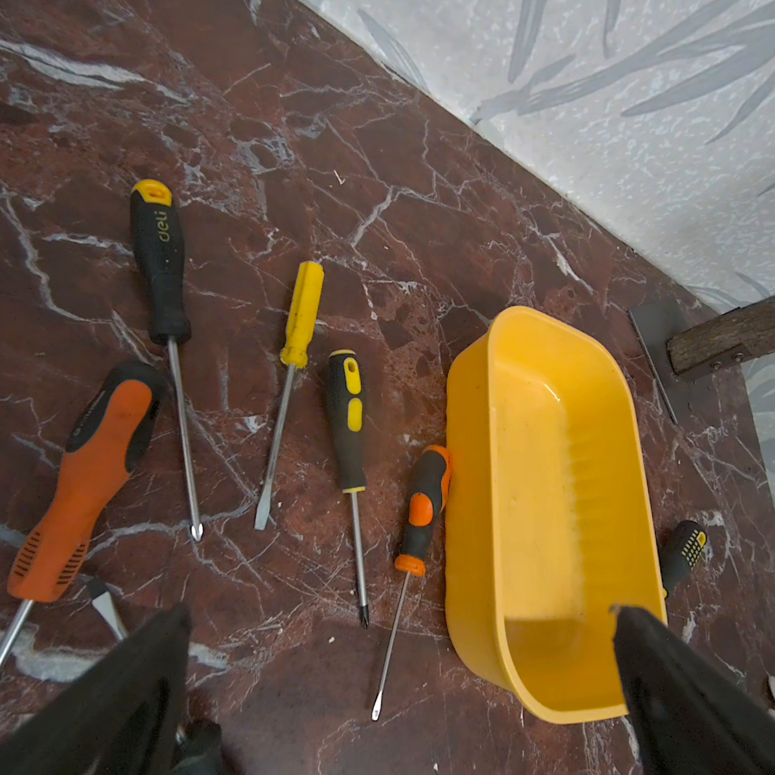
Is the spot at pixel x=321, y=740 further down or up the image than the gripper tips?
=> down
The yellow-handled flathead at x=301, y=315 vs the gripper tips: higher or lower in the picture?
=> higher
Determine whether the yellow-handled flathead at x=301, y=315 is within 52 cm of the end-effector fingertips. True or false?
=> true
